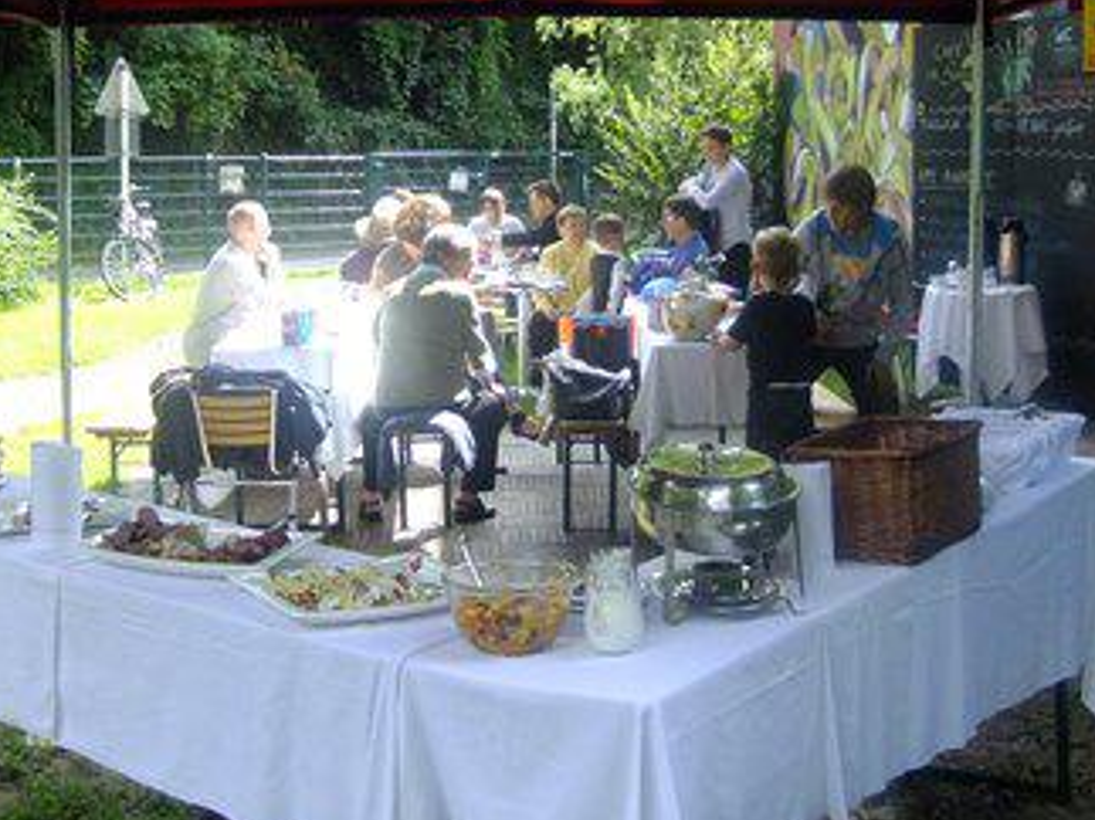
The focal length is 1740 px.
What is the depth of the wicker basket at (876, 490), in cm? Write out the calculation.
Edge pixels: (789, 456), (980, 458)
Physical span ≈ 35.1 cm
Span in the image = √((980 - 789)² + (458 - 456)²) = 191 px
Distance = focal length · physical span / span in the image = 1740 · 35.1 / 191 = 319.8 cm
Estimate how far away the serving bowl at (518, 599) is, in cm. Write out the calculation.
Edge pixels: (447, 587), (574, 587)
Physical span ≈ 19.8 cm
Span in the image = 574 - 447 = 127 px
Distance = focal length · physical span / span in the image = 1740 · 19.8 / 127 = 271.3 cm
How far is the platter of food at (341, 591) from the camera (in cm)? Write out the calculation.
Edge pixels: (240, 586), (444, 586)
Physical span ≈ 34.8 cm
Span in the image = 444 - 240 = 204 px
Distance = focal length · physical span / span in the image = 1740 · 34.8 / 204 = 296.8 cm
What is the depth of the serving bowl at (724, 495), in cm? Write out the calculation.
Edge pixels: (632, 502), (796, 502)
Physical span ≈ 27.8 cm
Span in the image = 796 - 632 = 164 px
Distance = focal length · physical span / span in the image = 1740 · 27.8 / 164 = 295.0 cm
